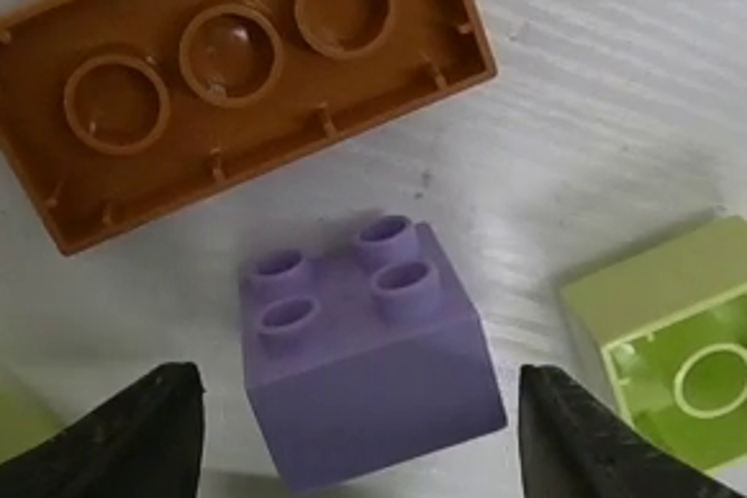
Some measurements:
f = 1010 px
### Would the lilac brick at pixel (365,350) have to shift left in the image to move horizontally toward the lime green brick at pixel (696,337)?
No.

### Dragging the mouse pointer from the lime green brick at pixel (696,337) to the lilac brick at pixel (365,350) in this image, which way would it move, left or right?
Left.

